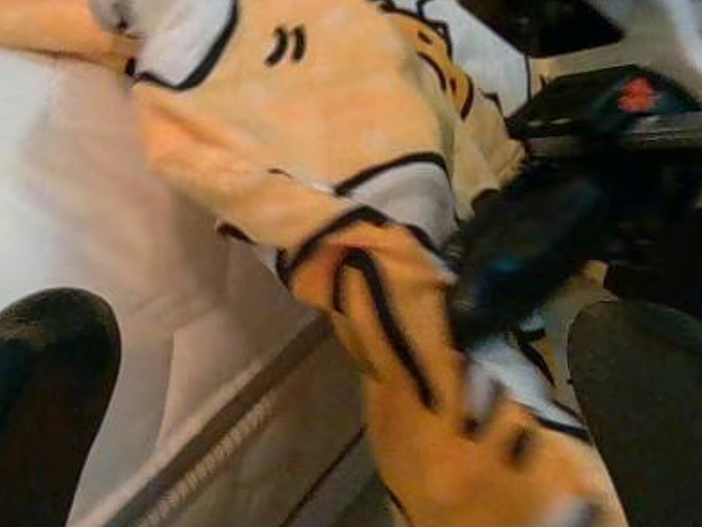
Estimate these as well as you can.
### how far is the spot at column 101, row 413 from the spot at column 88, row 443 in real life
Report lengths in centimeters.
~0.6 centimeters

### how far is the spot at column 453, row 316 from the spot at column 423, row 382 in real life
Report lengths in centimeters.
~2.0 centimeters

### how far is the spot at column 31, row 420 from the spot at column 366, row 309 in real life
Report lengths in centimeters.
~13.7 centimeters

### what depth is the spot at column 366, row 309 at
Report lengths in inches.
~8.0 inches

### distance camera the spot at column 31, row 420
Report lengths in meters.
~0.070 meters

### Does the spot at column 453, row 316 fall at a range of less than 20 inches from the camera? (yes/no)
yes

